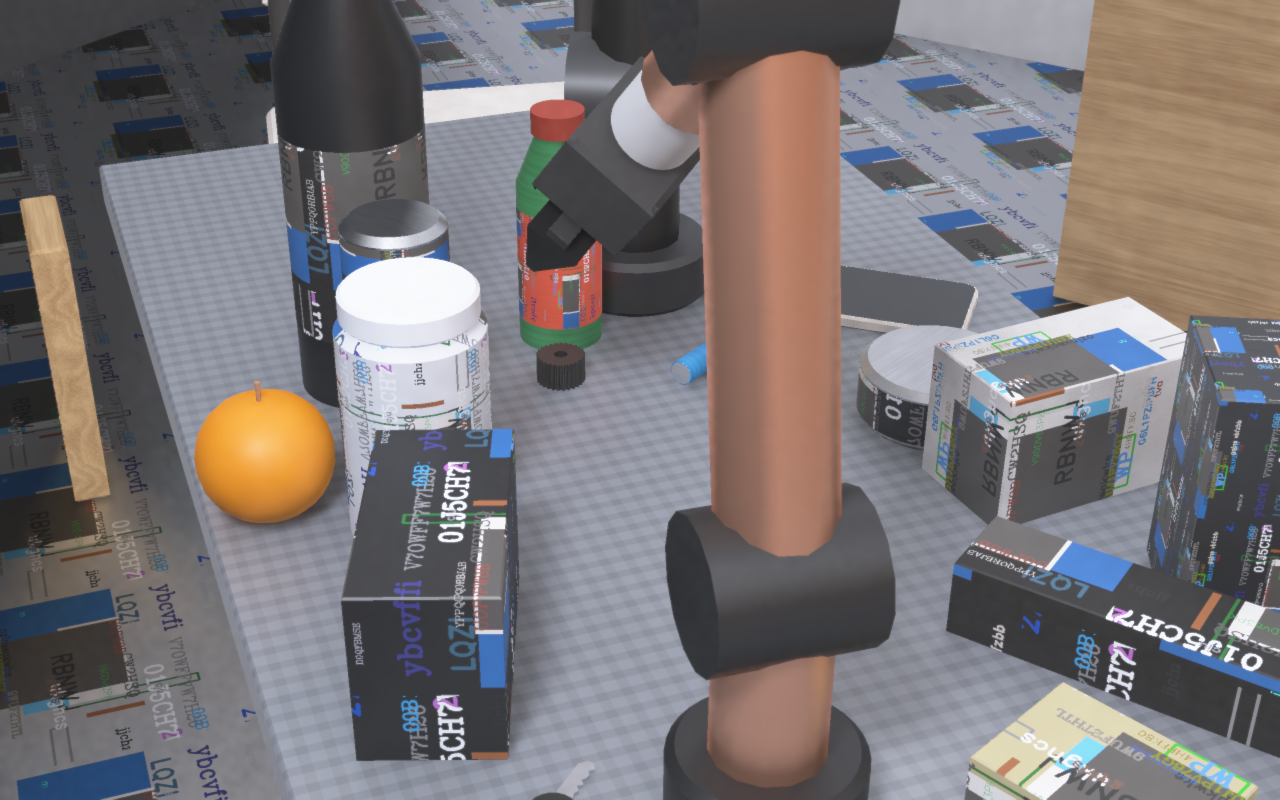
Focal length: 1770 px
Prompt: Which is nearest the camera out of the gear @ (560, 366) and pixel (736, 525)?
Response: In the comparison between the gear @ (560, 366) and pixel (736, 525), the closer to the camera is pixel (736, 525).

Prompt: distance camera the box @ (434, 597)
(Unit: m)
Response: The box @ (434, 597) lies at roughly 0.679 m from the camera.

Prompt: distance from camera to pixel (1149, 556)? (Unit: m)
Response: Pixel (1149, 556) lies at roughly 0.845 m from the camera.

